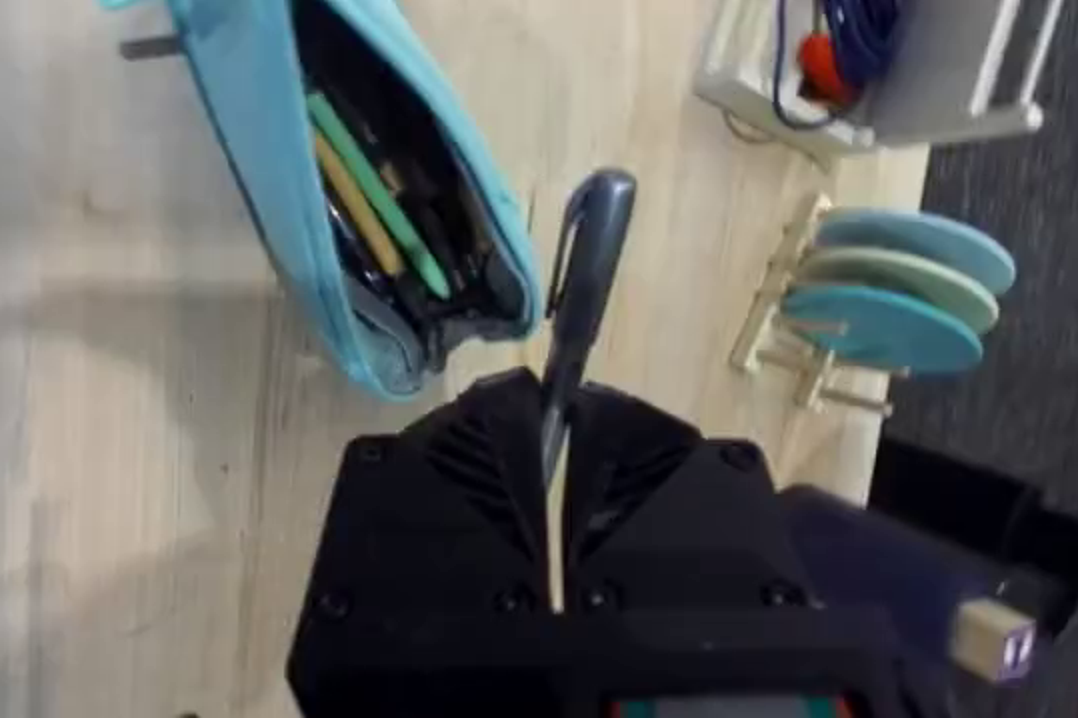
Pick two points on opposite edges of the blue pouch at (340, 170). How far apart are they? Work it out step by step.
Actual size ~ 9.9 cm
Edges: (253, 215), (461, 108)
Apparent size = sqrt((461 - 253)**2 + (215 - 108)**2) = 234 px
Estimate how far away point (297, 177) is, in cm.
27.1
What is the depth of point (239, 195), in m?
0.34
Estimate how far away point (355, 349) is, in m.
0.30
